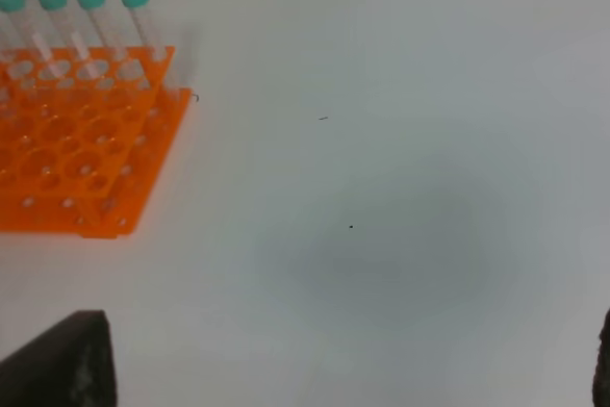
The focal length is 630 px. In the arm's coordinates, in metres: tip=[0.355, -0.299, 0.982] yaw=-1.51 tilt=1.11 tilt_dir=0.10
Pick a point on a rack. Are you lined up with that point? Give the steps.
Rack: at (83, 149)
Going straight down, the gripper lands: below the picture
Offset right in the picture ≈ -0.205 m
Offset up in the picture ≈ 0.285 m
Picture right, in the arm's axes = (cos(yaw), sin(yaw)) = (cos(-1.51), sin(-1.51)) = (0.061, -0.998)
Picture up, in the arm's axes = (-sin(yaw), cos(yaw)) = (0.998, 0.061)
Move = offset right * picture right + offset up * picture up = -0.205 * (0.061, -0.998) + 0.285 * (0.998, 0.061) = (0.272, 0.222) m
New position = tip + move = (0.355, -0.299) + (0.272, 0.222) = (0.627, -0.077) m
Length of the move = sqrt(0.272^2 + 0.222^2) = 0.351 m
Lined up (within 0.02 m)? 0.351 >= 0.02, so no
